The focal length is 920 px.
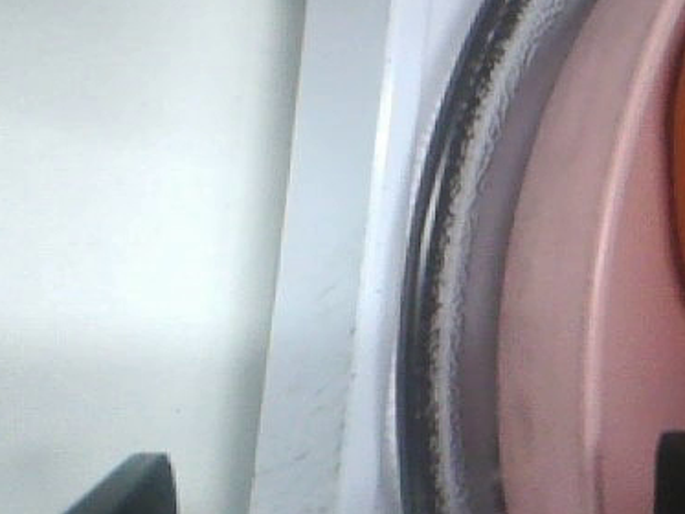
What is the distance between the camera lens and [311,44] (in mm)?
174

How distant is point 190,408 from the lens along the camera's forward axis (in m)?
0.19

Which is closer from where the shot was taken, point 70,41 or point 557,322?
point 557,322

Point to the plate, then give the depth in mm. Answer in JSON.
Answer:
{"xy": [590, 413], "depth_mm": 132}

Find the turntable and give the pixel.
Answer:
[443, 338]

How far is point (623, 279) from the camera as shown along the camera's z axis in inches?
7.23

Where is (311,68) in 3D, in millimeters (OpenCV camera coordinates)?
(-6, -35, 173)

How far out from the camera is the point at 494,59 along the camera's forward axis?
0.525ft

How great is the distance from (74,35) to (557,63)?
0.09 meters

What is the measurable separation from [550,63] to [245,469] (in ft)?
0.34

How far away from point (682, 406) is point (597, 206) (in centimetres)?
8.2

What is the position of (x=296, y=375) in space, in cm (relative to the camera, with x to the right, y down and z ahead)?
(-0.8, 2.1, 16.7)

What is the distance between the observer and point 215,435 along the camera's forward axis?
0.19 meters

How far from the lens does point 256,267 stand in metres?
0.20

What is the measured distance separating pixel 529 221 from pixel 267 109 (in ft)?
0.23

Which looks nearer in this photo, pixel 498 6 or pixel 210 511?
pixel 498 6

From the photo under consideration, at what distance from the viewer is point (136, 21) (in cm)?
18.0

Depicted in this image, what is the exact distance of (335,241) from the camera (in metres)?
0.16

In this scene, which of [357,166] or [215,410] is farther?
[215,410]
